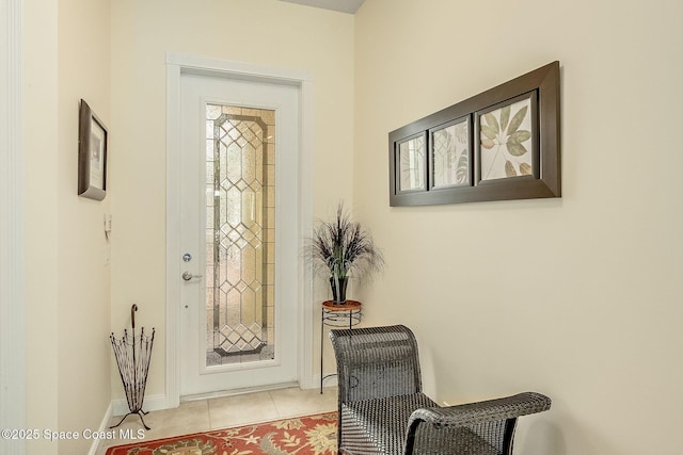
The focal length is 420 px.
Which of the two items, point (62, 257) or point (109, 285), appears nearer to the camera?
point (62, 257)

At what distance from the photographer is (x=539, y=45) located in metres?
1.52

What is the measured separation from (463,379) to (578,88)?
132cm

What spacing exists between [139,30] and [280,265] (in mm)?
1835

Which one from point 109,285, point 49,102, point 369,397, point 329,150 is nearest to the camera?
point 49,102

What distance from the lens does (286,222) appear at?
10.3 ft

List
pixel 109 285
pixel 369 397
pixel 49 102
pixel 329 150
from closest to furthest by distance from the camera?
pixel 49 102 → pixel 369 397 → pixel 109 285 → pixel 329 150

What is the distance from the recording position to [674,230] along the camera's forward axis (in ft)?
3.57

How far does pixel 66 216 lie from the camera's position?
176 cm

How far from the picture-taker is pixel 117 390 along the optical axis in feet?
8.83

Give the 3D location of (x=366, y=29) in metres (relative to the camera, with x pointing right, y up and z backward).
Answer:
(0.18, 1.44, -3.04)

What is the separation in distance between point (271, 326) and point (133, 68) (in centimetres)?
200

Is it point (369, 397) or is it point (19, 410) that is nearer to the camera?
point (19, 410)

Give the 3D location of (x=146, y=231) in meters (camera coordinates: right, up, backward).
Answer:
(-1.27, -0.03, -2.74)

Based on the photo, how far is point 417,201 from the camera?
230 cm

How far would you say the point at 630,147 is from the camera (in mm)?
1203

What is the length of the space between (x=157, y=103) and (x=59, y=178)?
126 centimetres

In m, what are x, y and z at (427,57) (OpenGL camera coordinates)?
(0.46, 0.92, -2.25)

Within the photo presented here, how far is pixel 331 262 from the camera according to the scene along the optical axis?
9.52 ft

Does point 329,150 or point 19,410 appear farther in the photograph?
point 329,150

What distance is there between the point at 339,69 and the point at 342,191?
0.93 meters

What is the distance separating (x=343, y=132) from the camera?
10.6 ft

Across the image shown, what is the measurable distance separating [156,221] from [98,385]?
3.36 feet
